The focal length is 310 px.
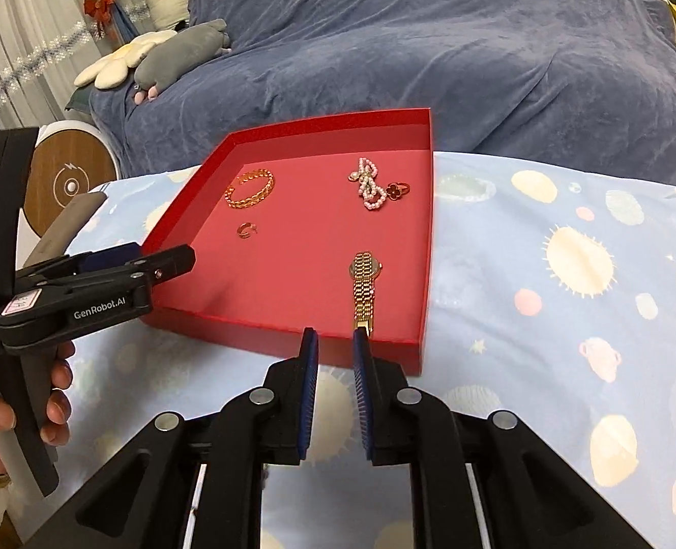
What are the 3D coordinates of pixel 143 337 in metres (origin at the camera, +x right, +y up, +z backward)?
(-0.174, -0.059, -0.240)

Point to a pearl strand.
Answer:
[370, 184]

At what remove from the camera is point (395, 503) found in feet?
0.441

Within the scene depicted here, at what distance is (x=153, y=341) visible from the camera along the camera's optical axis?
23.5 centimetres

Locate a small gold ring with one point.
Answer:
[247,228]

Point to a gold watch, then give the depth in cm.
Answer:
(364, 288), 21.0 cm

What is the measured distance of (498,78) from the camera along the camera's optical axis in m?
0.513

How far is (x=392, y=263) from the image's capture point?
0.748 ft

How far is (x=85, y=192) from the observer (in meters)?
0.885

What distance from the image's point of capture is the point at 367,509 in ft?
0.445

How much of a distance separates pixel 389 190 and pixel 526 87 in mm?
543

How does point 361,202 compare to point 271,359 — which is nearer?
point 271,359

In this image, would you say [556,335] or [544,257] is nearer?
[556,335]

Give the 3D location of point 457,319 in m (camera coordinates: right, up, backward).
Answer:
(0.077, -0.030, -0.191)

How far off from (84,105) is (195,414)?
1419mm

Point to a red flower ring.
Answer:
(397, 189)

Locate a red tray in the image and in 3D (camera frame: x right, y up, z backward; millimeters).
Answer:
(283, 329), at (-28, -28, -157)

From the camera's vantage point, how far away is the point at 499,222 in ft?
0.753

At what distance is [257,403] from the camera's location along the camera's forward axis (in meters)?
0.074

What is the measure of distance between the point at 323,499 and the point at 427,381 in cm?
9.3

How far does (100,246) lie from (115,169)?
940 millimetres

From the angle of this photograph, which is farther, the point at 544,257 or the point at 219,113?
the point at 219,113

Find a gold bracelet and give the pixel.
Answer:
[251, 188]
